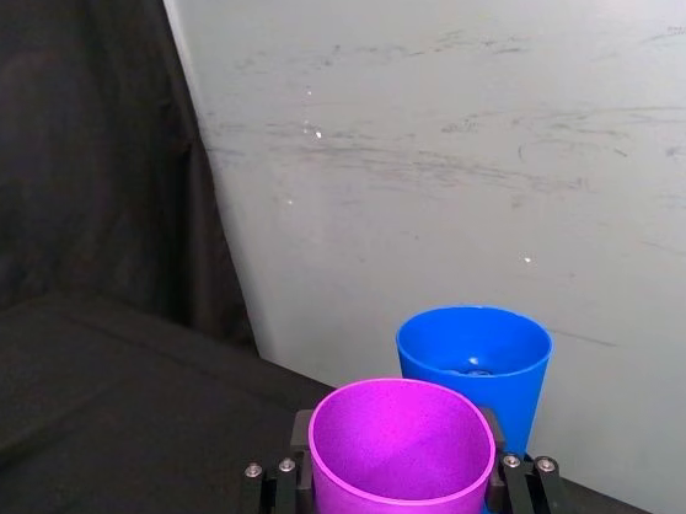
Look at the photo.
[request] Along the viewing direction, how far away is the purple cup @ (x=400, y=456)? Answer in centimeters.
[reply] 15.6 cm
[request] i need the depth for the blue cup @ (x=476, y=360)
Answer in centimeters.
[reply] 22.6 cm
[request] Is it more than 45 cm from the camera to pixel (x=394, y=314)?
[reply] yes
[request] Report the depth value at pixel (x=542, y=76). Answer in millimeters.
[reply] 498 mm
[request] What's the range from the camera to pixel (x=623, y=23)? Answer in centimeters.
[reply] 43.7 cm
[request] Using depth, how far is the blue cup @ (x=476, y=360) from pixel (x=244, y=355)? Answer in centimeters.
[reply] 35.6 cm
